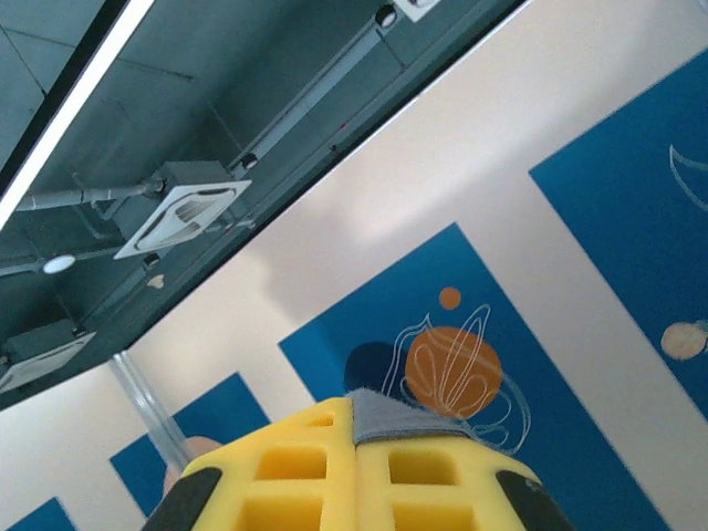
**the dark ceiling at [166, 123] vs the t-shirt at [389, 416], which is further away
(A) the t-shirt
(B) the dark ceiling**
(B) the dark ceiling

